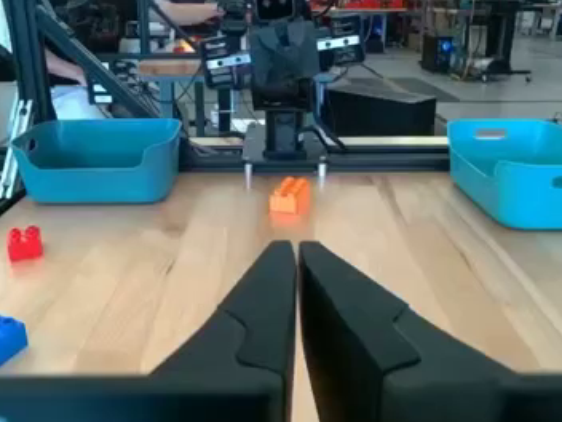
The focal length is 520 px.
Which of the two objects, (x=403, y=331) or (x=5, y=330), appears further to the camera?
(x=5, y=330)

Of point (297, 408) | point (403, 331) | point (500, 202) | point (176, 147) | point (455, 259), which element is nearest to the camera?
point (403, 331)

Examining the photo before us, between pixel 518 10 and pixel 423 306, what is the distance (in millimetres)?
4931

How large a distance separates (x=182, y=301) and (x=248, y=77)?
281 millimetres

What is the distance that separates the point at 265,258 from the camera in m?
0.099

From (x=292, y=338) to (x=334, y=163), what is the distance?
2.344 ft

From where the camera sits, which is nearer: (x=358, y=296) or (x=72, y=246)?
(x=358, y=296)

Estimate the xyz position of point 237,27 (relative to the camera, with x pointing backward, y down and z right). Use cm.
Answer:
(-59.6, -21.4, -5.2)

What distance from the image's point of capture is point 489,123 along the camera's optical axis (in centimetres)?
71.4

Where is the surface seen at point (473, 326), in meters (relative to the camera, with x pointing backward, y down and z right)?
(-0.427, 0.091, 0.152)

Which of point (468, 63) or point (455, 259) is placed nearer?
point (455, 259)

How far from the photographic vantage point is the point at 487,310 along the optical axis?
1.470 ft

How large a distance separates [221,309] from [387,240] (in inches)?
19.89

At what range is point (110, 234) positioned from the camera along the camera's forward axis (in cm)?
57.5

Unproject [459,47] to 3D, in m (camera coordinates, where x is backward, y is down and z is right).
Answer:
(-4.718, -1.488, 1.611)

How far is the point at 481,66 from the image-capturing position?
185.16 inches

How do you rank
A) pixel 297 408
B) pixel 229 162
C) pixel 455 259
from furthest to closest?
1. pixel 229 162
2. pixel 455 259
3. pixel 297 408

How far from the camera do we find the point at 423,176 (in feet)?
2.485

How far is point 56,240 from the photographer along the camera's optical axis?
557 mm

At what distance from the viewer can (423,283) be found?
48.7 centimetres

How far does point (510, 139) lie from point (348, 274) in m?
0.710

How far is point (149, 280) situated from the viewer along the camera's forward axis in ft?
1.593

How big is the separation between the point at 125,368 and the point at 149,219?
0.264 m
